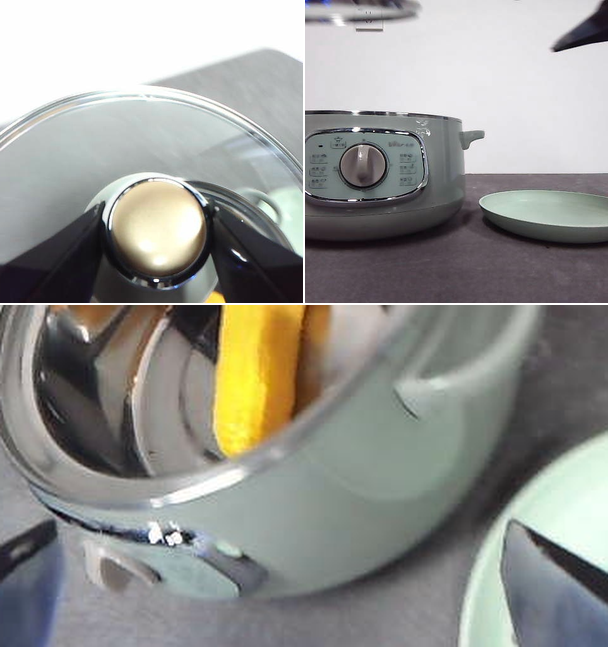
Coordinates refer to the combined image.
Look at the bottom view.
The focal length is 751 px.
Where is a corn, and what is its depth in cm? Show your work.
Location: (258, 345)
Endpoints: (219, 343), (299, 353)
Size in pixels = sqrt((299 - 219)^2 + (353 - 343)^2) = 81 px
Real size ≈ 4.2 cm
Depth = focal length * real size / size in pixels = 751 * 4.2 / 81 = 38.9 cm
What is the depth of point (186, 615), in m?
0.418
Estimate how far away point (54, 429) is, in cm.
35.1
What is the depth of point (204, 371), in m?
0.434
